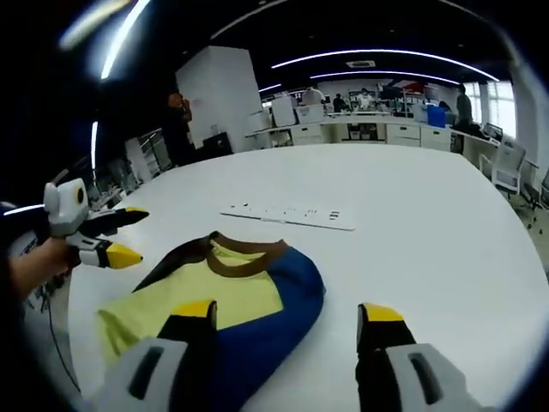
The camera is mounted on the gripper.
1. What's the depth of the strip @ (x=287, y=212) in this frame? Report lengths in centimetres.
34.9
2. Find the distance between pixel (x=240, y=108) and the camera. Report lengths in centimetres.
253.0
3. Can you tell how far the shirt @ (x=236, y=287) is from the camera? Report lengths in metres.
0.215
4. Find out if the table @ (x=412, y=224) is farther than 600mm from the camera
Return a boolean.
false
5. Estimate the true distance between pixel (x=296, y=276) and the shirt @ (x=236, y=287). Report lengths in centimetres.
8.0
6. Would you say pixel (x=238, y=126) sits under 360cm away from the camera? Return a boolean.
true
